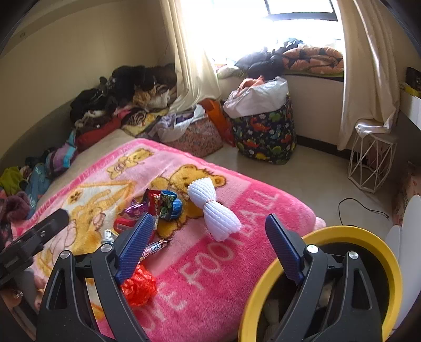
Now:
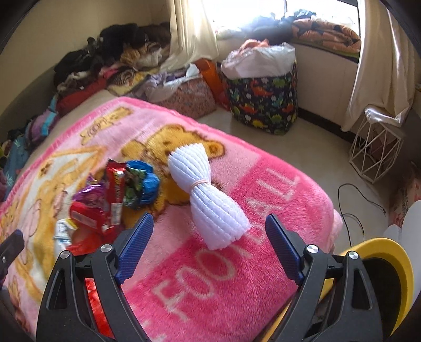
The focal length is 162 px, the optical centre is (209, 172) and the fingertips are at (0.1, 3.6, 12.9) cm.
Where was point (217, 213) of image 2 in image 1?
[220, 216]
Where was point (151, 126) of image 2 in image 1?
[172, 166]
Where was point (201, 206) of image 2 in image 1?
[210, 213]
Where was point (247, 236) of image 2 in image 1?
[240, 232]
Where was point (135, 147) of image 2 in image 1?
[161, 182]
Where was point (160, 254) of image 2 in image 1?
[184, 247]
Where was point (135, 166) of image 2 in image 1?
[166, 193]
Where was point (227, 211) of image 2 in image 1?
[226, 215]
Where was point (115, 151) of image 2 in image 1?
[145, 185]
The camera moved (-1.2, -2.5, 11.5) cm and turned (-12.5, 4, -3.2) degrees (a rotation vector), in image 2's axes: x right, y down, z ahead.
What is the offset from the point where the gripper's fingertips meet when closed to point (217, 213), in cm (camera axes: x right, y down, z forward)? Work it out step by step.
Same point in image 1: (220, 216)
Lens distortion: small
With the camera's turn undone = (220, 216) rotated by (12.5, -4, 3.2) degrees = (207, 180)
Parallax in y = 180 - 213 = -33 px
Pixels from centre = 180 - 172 = 8 px
Depth = (focal length * move down - pixels from centre * move ahead) / parallax = (162 * (-2.5) - 8 * 11.5) / (-33) = (-405 - 92) / (-33) = -497 / (-33) = 15.1 cm
Right of the camera = (x - centre x) * depth / focal length = (217 - 209) * 15.1 / 162 = 0.7 cm
Down from the camera = (y - centre y) * depth / focal length = (213 - 172) * 15.1 / 162 = 3.8 cm
From the fingertips = (right, down, depth) - fingertips = (0.7, 3.8, 15.1) - (0.1, 3.6, 12.9) = (0.6, 0.2, 2.2) cm
Is that point where the fingertips would close? no
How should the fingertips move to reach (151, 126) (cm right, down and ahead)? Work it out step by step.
Same point in image 1: (172, 166)
Lens distortion: small
With the camera's turn undone = (172, 166) rotated by (12.5, -4, 3.2) degrees = (160, 127)
Parallax in x = 160 - 151 = 9 px, too small to triangulate
Depth ~ 32.4 cm
Right of the camera ~ -12.4 cm
Down from the camera ~ -9.9 cm
From the fingertips = (right, down, depth) - fingertips = (-12.4, -9.9, 32.4) - (0.1, 3.6, 12.9) = (-12.5, -13.5, 19.5) cm
Is that point where the fingertips would close? no
